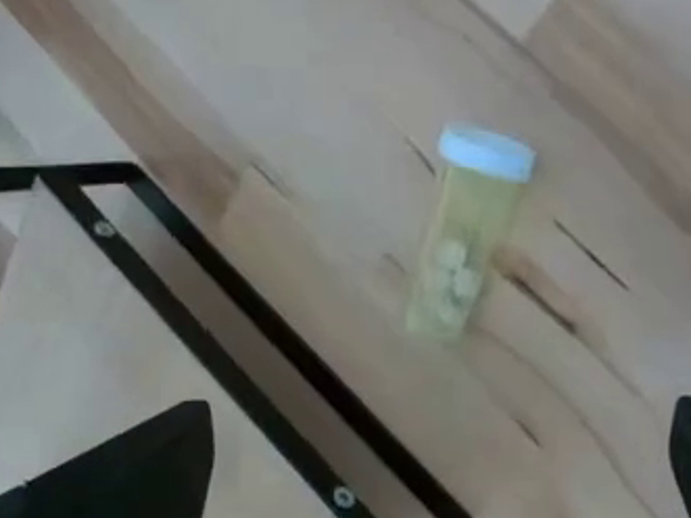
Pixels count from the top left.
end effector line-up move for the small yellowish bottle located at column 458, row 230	1.5 cm to the right; 0.3 cm up
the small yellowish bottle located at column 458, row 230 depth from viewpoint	21.7 cm
